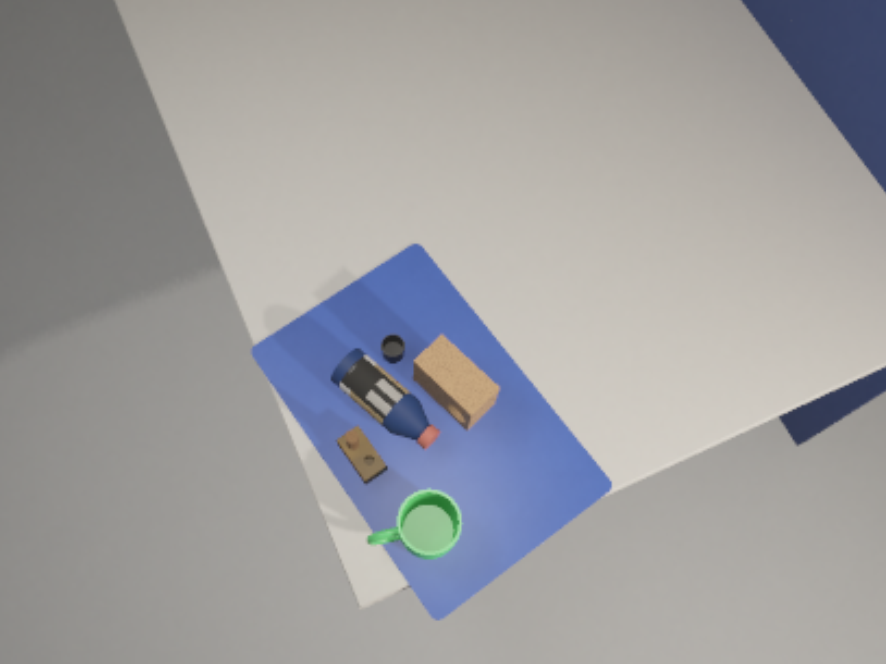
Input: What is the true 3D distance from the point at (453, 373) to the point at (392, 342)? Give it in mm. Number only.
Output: 120
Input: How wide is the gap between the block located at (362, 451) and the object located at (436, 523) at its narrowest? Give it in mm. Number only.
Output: 53
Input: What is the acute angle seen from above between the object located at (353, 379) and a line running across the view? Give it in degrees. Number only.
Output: 41
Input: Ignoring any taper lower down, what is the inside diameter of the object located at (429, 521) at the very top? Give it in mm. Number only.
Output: 68
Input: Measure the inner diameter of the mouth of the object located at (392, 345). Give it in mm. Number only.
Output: 28
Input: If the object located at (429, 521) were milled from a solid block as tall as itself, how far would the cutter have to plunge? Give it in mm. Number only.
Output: 60
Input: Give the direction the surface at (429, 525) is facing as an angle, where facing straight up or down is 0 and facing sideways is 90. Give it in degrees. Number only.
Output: 0
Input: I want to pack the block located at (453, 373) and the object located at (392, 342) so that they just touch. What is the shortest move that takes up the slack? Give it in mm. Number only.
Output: 28
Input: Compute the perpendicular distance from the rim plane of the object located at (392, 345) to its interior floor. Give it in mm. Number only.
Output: 25
